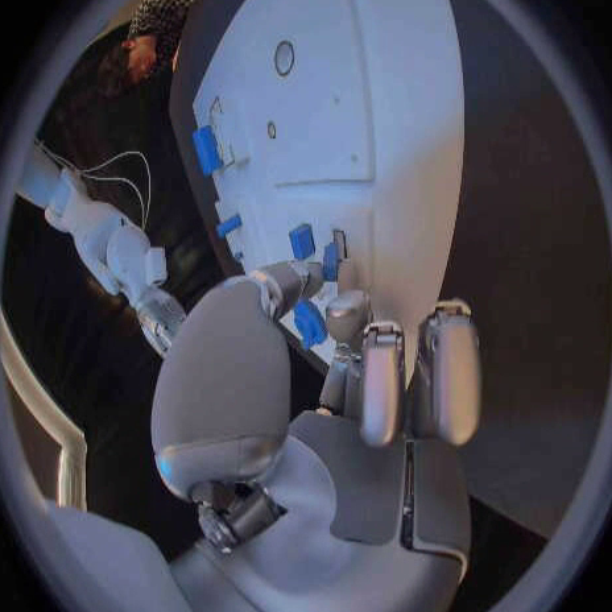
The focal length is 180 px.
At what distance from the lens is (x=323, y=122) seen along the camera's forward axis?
93 mm

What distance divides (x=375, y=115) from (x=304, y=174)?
0.222 feet

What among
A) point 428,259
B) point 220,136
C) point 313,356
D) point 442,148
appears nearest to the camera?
point 442,148

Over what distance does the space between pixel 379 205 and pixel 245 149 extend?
16.4 cm

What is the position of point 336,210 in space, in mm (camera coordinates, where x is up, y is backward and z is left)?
(59, -128, -23)

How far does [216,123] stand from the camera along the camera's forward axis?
0.164 meters

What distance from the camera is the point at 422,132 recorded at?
63 mm

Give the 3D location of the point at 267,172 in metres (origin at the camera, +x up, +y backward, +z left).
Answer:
(0.113, -0.166, 0.041)

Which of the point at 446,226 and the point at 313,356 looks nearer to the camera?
the point at 446,226

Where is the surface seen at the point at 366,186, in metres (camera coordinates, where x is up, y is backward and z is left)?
(0.063, -0.103, -0.039)

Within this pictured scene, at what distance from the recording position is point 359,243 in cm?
12.5

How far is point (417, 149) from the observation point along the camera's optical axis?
0.228 feet

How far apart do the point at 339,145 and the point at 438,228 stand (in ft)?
0.240

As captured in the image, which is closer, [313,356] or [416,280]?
[416,280]

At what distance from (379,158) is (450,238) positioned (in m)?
0.056

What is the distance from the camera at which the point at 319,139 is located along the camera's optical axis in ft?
0.335

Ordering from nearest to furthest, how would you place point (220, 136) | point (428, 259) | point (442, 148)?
point (442, 148) < point (428, 259) < point (220, 136)

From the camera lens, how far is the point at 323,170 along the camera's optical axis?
114mm

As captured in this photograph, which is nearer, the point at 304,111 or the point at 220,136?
the point at 304,111

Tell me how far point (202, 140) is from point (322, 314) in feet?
0.901

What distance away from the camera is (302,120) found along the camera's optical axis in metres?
0.103

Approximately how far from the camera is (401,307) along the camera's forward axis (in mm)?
127
